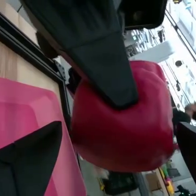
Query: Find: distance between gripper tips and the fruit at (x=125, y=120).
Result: About 3.2 centimeters from the fruit at (x=125, y=120).
